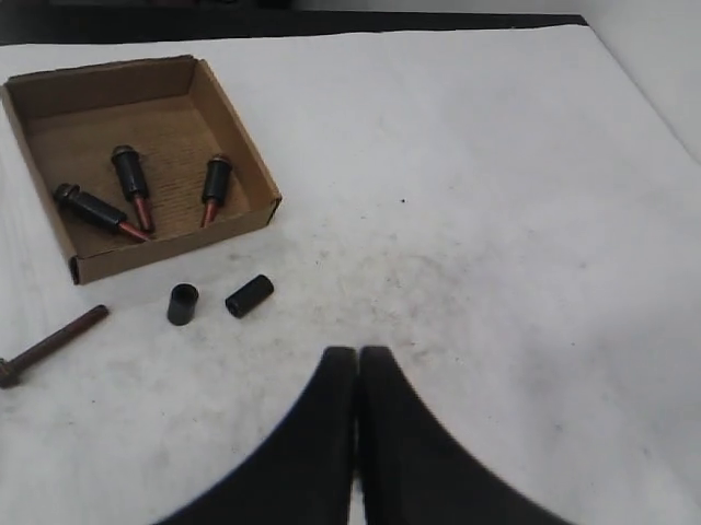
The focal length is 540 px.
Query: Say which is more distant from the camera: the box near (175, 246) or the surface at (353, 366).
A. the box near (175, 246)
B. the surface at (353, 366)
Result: A. the box near (175, 246)
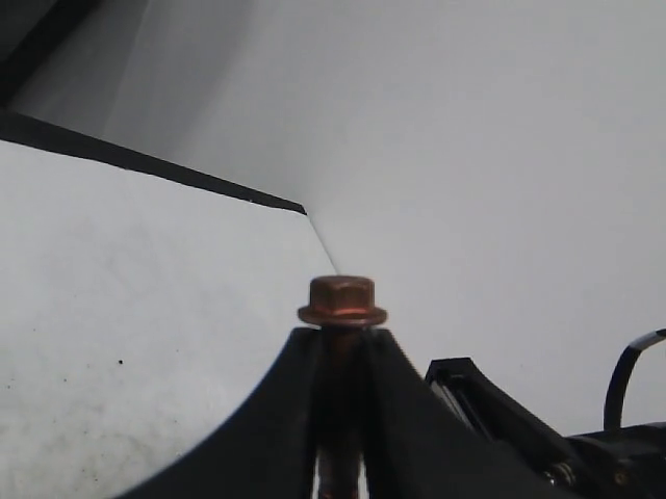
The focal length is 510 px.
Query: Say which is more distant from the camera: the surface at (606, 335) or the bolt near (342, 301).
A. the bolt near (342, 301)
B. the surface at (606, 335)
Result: B. the surface at (606, 335)
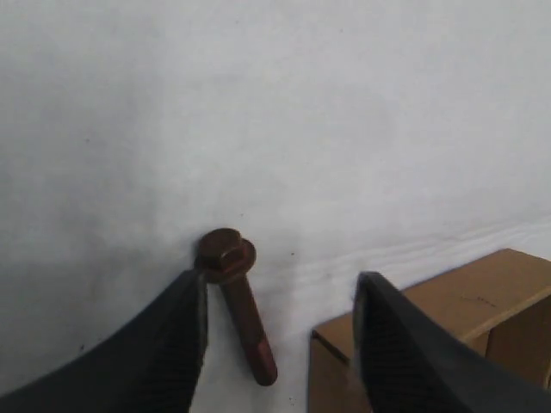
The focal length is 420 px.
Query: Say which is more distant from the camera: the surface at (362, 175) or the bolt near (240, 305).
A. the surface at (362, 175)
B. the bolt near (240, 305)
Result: A. the surface at (362, 175)
